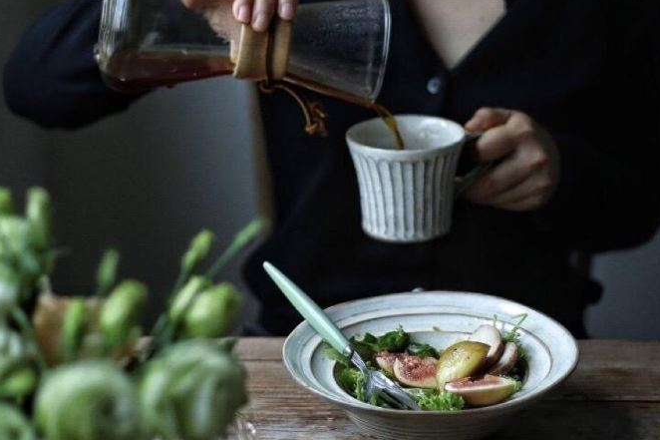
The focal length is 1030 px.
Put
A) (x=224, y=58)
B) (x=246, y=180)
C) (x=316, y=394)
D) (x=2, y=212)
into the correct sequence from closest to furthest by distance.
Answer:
1. (x=2, y=212)
2. (x=316, y=394)
3. (x=224, y=58)
4. (x=246, y=180)

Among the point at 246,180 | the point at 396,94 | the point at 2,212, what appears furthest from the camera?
the point at 246,180

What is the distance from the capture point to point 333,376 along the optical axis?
2.54 ft

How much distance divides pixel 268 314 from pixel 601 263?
0.70 metres

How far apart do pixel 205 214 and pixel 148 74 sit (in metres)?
0.90

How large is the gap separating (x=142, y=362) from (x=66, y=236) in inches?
54.0

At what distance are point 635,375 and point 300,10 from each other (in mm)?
431

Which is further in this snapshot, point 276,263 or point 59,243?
point 59,243

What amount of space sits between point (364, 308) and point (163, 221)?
101 centimetres

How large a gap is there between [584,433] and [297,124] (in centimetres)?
70

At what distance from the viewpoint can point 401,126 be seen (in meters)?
1.05

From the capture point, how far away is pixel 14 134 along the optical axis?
5.35 ft

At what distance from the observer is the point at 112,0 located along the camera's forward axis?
34.8 inches

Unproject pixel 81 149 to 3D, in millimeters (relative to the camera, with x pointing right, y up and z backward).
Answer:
(-421, 120, -1760)

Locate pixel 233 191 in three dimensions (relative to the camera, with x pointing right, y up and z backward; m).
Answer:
(-0.17, 0.05, -1.79)

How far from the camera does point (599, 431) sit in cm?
78

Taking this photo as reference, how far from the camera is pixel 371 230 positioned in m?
1.02

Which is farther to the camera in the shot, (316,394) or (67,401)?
(316,394)

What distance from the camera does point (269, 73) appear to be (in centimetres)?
88

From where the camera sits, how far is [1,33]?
61.8 inches

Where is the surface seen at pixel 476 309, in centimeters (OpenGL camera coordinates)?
(12, -8, -86)

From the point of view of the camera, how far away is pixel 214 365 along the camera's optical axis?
0.42m

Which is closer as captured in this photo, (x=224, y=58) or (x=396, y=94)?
(x=224, y=58)
